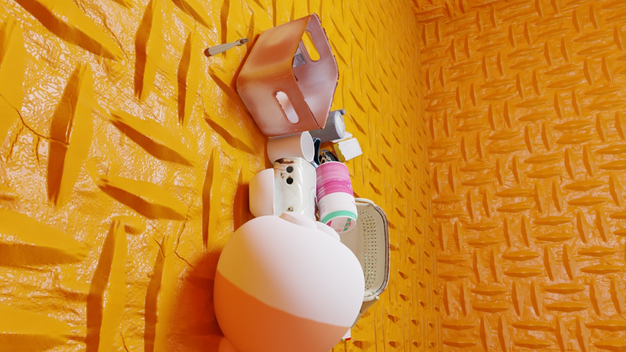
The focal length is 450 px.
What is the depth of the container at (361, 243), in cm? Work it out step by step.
Edge pixels: (361, 197), (369, 300)
Real span ≈ 26.6 cm
Span in the image = √((369 − 361)² + (300 − 197)²) = 103 px
Depth = focal length × real span / span in the image = 450 × 26.6 / 103 = 116.2 cm
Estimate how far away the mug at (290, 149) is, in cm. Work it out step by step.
Edge pixels: (266, 149), (314, 146)
Real span ≈ 11.5 cm
Span in the image = √((314 − 266)² + (149 − 146)²) = 48 px
Depth = focal length × real span / span in the image = 450 × 11.5 / 48 = 107.8 cm
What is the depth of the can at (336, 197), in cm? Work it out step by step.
Edge pixels: (330, 161), (342, 233)
Real span ≈ 17.5 cm
Span in the image = √((342 − 330)² + (233 − 161)²) = 73 px
Depth = focal length × real span / span in the image = 450 × 17.5 / 73 = 107.9 cm
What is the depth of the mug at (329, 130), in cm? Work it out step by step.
Edge pixels: (308, 131), (345, 131)
Real span ≈ 10.5 cm
Span in the image = 345 − 308 = 37 px
Depth = focal length × real span / span in the image = 450 × 10.5 / 37 = 127.7 cm
